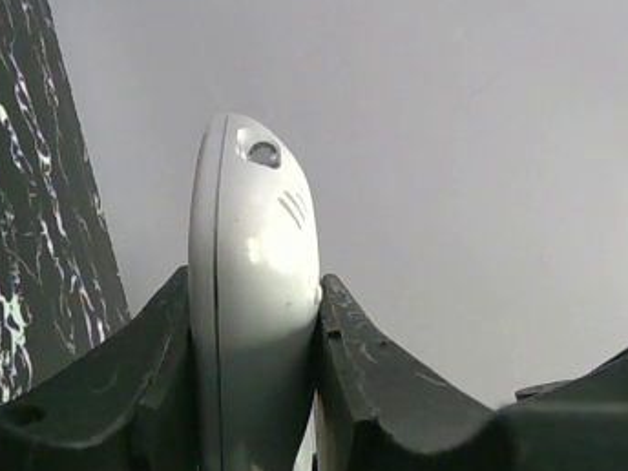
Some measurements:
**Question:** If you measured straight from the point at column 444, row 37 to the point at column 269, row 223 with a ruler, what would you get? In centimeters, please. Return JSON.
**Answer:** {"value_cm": 68.4}

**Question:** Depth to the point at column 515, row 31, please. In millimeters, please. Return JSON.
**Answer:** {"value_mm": 741}

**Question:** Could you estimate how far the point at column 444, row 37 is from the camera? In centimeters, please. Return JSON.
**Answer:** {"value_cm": 74.0}

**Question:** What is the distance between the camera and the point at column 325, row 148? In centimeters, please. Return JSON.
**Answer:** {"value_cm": 76.1}

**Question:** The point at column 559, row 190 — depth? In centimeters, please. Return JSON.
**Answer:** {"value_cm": 78.0}

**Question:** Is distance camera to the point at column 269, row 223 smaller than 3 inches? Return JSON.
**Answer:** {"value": false}

